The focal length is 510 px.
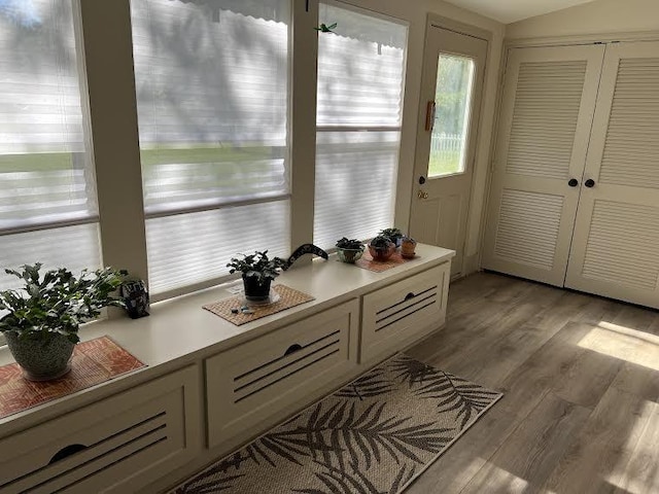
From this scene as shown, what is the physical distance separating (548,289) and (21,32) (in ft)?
12.6

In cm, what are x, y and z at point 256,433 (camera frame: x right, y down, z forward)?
(-31, 79, 214)

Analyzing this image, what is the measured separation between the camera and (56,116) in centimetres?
173

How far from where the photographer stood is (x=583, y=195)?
383cm

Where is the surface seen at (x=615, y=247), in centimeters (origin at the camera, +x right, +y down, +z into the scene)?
(213, 0, 377)

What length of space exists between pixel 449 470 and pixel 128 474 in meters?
1.19

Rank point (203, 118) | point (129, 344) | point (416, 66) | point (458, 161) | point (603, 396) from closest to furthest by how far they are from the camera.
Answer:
1. point (129, 344)
2. point (203, 118)
3. point (603, 396)
4. point (416, 66)
5. point (458, 161)

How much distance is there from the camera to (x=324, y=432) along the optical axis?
86.0 inches

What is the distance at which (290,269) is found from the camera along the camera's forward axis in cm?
267

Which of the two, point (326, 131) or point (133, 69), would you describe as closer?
point (133, 69)

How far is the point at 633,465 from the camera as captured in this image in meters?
2.06

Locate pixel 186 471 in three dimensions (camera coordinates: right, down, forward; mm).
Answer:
(-536, 845, 1899)

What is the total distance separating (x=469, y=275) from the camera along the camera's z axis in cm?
437

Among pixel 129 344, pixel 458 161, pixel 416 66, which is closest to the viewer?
pixel 129 344

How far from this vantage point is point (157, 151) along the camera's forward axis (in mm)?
2014

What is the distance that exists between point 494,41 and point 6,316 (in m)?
3.69

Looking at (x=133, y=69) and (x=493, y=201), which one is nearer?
(x=133, y=69)

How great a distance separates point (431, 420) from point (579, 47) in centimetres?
292

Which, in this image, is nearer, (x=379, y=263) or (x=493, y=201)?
(x=379, y=263)

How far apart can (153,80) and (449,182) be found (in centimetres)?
243

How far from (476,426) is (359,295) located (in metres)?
0.79

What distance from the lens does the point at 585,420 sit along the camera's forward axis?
2.36 m

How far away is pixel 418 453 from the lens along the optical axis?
2078 millimetres
